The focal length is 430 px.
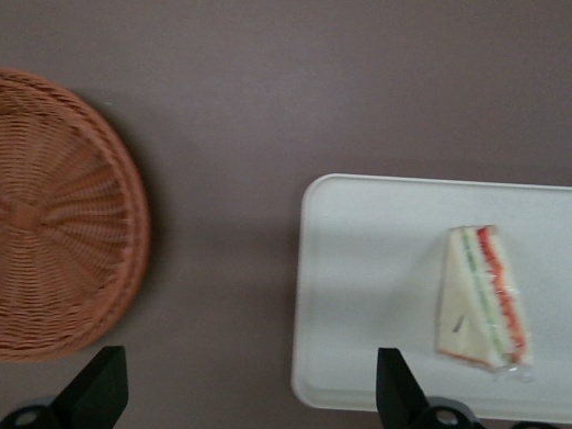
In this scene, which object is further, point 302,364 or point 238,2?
point 302,364

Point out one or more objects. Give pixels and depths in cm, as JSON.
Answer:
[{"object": "basket", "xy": [26, 211], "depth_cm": 45.5}, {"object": "tray", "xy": [372, 277], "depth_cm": 46.2}]

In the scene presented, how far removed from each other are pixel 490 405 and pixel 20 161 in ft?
1.907

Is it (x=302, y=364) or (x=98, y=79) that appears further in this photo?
(x=302, y=364)

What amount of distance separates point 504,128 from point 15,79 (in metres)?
0.480

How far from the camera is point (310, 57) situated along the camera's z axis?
0.433 meters

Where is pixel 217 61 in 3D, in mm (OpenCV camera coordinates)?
(-70, -157, 437)

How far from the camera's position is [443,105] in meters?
0.435

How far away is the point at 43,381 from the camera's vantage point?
49.8 centimetres

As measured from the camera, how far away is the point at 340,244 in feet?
1.503

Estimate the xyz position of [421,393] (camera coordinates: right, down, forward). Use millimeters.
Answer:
(37, 49, 116)

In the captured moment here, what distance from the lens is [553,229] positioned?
0.447 metres

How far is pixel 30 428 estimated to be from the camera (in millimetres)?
99

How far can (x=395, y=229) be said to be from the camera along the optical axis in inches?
17.85

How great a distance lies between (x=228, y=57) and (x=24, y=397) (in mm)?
459

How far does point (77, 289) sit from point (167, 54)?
0.887ft

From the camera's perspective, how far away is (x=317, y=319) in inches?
18.57
